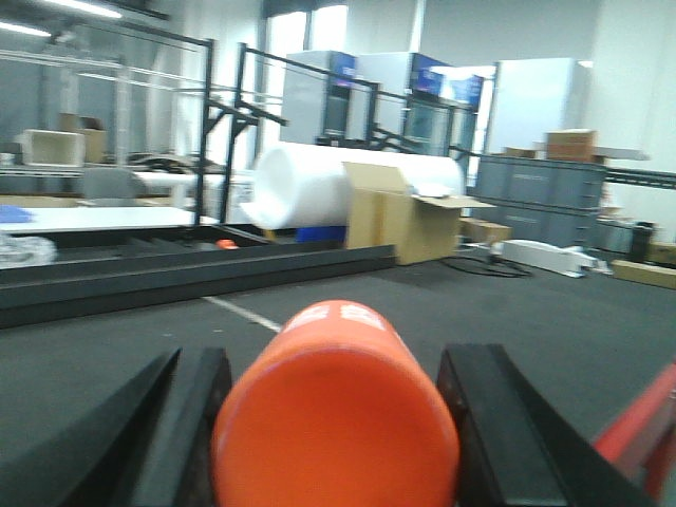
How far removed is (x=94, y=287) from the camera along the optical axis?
3.540ft

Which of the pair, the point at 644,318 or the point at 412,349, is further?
the point at 644,318

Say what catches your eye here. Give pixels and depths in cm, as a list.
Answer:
- orange cylinder (338,413): 9.7 cm

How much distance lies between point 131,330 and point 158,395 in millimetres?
1008

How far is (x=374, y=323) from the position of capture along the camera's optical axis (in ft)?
0.370

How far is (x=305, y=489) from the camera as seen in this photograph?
0.311ft

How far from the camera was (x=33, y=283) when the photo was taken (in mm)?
1028

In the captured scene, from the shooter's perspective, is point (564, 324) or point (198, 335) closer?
point (198, 335)

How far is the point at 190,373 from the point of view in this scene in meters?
0.105

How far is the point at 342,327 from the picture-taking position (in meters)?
0.106

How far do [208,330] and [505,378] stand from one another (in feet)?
3.319

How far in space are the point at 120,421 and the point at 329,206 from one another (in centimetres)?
198.4

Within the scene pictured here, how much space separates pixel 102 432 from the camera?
0.081 m

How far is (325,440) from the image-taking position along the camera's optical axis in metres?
0.096

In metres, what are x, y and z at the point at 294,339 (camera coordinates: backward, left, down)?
(-0.104, 0.006, 0.022)

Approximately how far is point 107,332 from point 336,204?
120.4 centimetres

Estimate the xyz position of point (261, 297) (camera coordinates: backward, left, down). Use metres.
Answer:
(-1.330, 0.162, 0.169)

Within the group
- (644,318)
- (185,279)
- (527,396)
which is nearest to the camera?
(527,396)
